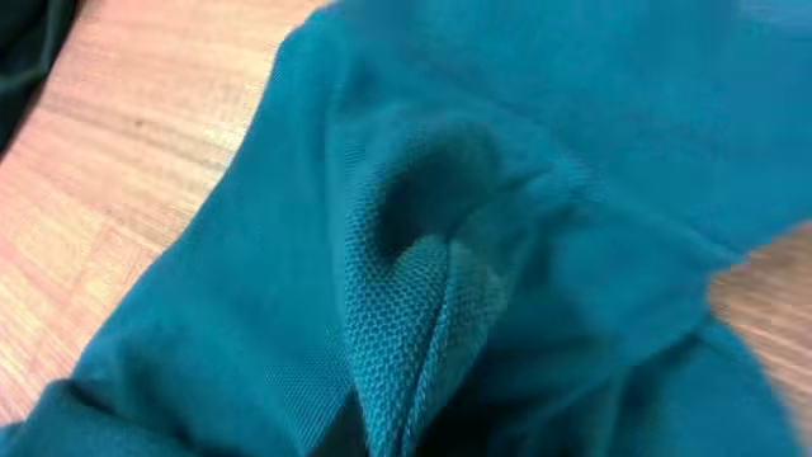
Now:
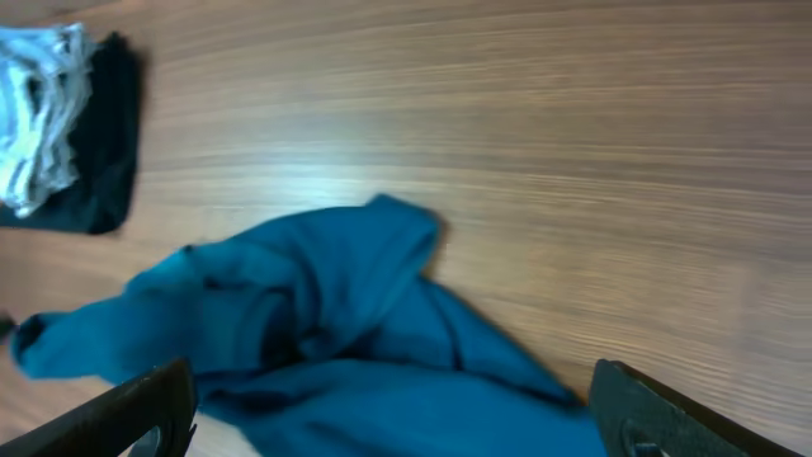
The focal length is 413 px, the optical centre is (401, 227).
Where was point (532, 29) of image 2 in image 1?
out of view
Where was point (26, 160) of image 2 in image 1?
out of view
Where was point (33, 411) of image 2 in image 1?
out of view
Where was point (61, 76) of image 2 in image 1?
out of view
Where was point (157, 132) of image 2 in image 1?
[90, 45]
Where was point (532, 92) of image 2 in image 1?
out of view
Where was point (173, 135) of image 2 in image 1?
[110, 58]
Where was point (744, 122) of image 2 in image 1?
out of view
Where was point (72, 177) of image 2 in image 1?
out of view
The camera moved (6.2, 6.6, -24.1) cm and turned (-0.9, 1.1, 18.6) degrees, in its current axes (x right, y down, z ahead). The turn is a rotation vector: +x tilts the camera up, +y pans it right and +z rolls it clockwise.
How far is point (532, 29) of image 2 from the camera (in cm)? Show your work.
In image 1: out of view, so can't triangulate
Depth ≈ 32.8 cm
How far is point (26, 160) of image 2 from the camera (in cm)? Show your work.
In image 1: out of view, so can't triangulate
Depth ≈ 47.3 cm
